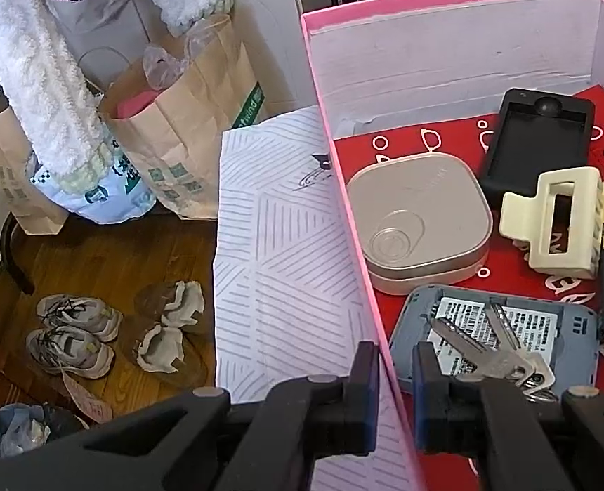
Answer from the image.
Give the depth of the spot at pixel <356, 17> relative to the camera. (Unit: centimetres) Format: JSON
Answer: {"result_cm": 29}
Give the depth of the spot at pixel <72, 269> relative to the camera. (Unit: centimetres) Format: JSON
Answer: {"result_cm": 128}
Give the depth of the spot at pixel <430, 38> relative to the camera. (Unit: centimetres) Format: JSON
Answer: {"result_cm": 30}
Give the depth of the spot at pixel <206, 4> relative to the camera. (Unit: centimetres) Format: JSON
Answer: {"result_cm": 99}
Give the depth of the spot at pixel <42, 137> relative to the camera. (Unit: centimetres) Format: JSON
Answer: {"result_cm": 68}
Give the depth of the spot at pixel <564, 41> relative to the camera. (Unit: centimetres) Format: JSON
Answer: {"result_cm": 30}
